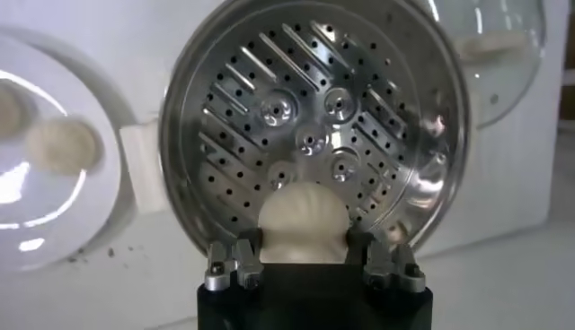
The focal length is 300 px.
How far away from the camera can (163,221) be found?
47.4 cm

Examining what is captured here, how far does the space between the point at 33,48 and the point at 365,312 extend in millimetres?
479

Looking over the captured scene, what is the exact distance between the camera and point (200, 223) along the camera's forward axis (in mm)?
268

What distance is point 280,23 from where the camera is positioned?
1.002 ft

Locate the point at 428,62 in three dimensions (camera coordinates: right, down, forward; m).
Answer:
(0.144, -0.111, 0.310)

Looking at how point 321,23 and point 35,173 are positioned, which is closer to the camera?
point 321,23

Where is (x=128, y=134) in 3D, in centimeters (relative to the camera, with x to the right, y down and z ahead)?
(-14.1, -2.9, 25.8)

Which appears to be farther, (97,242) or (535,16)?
(535,16)

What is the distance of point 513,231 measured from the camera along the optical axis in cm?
64.7

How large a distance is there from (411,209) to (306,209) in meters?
0.167

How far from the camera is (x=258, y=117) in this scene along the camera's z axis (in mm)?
324

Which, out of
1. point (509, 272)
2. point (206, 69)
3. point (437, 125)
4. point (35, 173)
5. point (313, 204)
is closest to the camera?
point (313, 204)

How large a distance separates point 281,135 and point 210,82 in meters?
0.093

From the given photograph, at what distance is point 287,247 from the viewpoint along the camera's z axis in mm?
222

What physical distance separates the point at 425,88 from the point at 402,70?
1.33 inches

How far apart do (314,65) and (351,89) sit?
51 millimetres

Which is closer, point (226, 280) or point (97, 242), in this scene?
point (226, 280)

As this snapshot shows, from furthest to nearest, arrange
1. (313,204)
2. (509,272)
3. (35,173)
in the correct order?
(509,272) → (35,173) → (313,204)

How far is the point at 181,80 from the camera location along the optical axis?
0.808 feet

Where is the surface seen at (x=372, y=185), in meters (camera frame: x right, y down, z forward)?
(0.100, 0.020, 0.365)

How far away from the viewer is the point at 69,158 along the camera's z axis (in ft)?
1.368

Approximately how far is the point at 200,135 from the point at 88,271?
1.099ft

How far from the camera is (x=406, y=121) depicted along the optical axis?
36.0 centimetres
